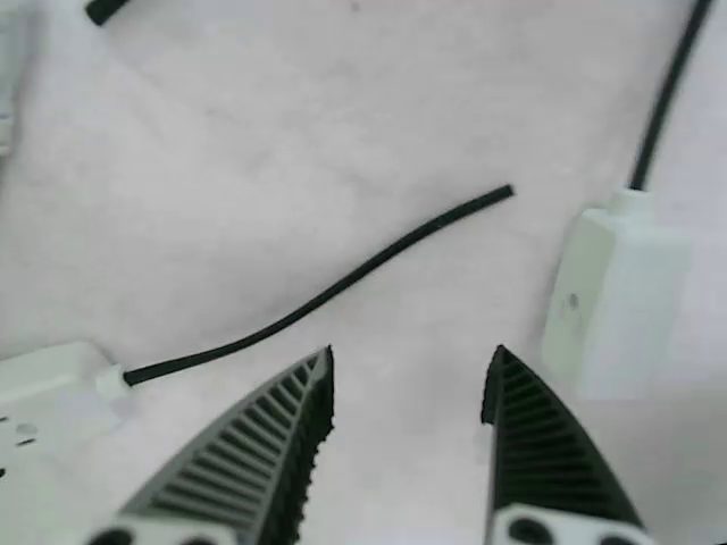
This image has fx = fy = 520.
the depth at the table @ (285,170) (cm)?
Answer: 12.3
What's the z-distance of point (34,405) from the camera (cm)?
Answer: 15.2
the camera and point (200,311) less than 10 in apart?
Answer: Yes.
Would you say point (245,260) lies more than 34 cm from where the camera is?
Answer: No.
